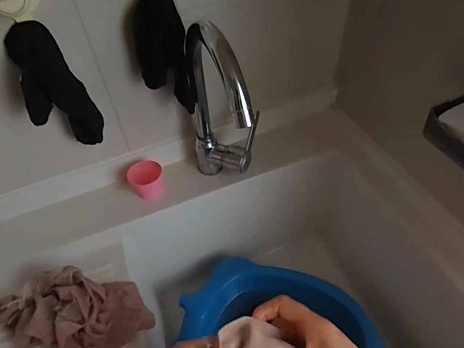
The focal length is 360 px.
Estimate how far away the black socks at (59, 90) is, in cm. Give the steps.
Endpoints: (15, 23), (89, 145)
True size ≈ 19.5 cm
Size in the image = √((89 - 15)² + (145 - 23)²) = 143 px
Depth = focal length × true size / size in the image = 360 × 19.5 / 143 = 49.1 cm
